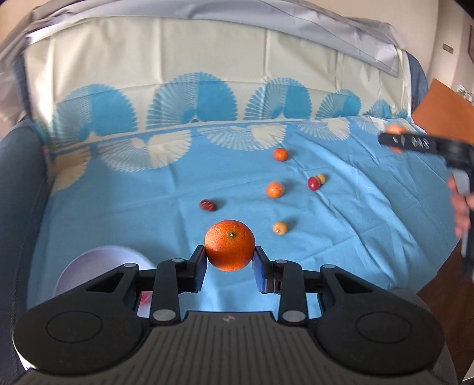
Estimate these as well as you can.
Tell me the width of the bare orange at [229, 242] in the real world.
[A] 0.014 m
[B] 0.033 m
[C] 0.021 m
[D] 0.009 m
B
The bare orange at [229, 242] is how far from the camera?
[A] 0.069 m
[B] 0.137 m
B
